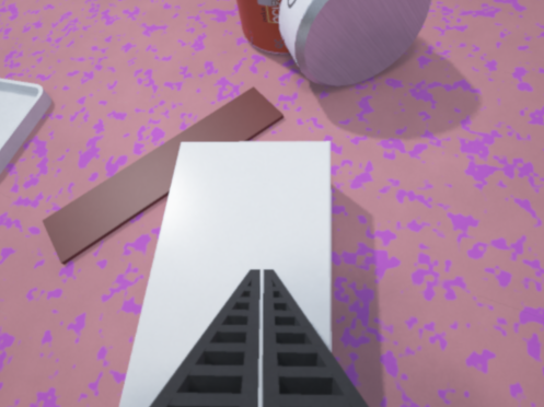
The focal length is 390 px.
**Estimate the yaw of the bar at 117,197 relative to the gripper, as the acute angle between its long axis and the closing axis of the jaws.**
Approximately 37 deg.

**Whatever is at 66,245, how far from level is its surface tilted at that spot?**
Approximately 0 deg.

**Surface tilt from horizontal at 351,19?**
Approximately 90 deg.

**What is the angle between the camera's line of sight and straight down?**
Approximately 28 deg.

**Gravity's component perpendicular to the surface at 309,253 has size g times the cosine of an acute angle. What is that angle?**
Approximately 0 deg.

